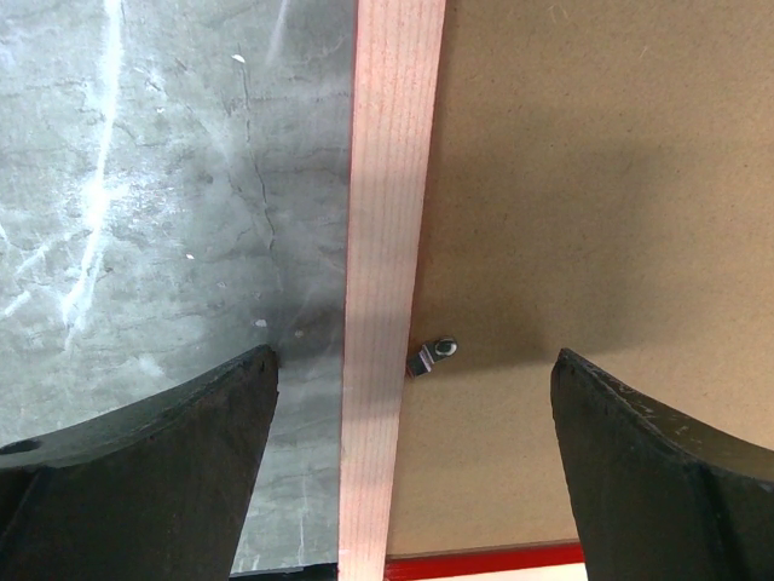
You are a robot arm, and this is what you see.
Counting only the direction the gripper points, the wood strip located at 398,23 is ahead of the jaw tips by 32 mm.
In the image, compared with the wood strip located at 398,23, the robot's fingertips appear lower.
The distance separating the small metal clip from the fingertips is 10 mm.
